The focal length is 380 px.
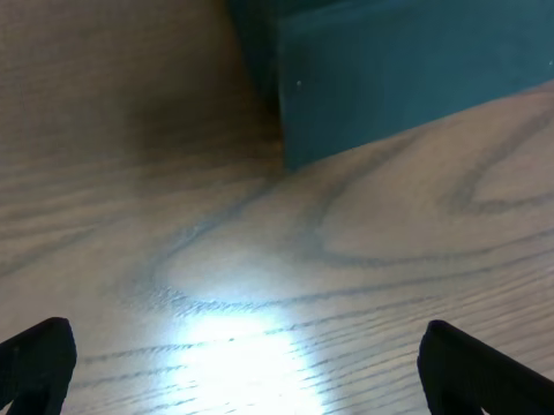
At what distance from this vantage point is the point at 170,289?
208mm

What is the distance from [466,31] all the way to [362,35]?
6.2cm

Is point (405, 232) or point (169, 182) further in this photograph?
point (405, 232)

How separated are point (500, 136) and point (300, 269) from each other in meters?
0.144

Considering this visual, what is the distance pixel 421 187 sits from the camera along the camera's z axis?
0.228 metres

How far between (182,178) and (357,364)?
0.149 m

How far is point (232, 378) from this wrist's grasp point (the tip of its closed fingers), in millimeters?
137

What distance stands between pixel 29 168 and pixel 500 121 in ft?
0.897

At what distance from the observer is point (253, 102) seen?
21.2 cm

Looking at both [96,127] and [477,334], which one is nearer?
[96,127]

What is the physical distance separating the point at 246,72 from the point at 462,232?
0.519 ft

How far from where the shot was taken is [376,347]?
0.745 feet

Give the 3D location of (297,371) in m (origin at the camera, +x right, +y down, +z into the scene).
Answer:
(0.011, 0.096, 0.220)

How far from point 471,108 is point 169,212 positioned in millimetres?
187

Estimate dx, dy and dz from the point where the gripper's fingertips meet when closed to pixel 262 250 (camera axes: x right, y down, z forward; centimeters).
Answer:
(0.1, -0.9, 12.0)

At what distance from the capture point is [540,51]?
0.237m

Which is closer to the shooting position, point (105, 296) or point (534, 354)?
point (105, 296)

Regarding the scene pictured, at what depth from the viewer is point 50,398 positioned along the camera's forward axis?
0.273 ft

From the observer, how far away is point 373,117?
223 millimetres

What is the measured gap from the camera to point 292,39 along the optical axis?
0.703 feet

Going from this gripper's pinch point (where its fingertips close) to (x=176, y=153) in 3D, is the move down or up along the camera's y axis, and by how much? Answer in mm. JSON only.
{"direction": "up", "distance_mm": 64}

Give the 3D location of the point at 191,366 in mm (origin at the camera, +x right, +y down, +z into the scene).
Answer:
(-49, 91, 211)

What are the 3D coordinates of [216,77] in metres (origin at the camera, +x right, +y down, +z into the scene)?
(-0.034, -0.073, 0.209)

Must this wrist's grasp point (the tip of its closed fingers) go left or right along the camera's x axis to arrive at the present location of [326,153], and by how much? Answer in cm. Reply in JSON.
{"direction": "right", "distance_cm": 3.7}

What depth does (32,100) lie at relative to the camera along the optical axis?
194 mm
